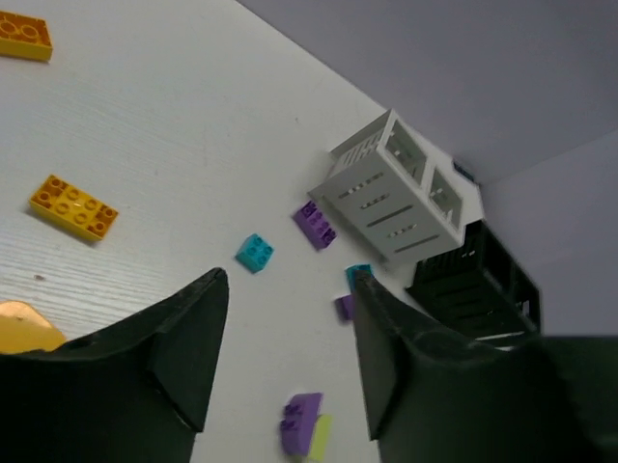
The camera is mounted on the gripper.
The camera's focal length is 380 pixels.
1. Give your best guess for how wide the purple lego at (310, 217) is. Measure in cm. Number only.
3.5
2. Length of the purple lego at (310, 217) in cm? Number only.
6.1
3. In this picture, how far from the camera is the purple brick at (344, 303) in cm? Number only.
50.0
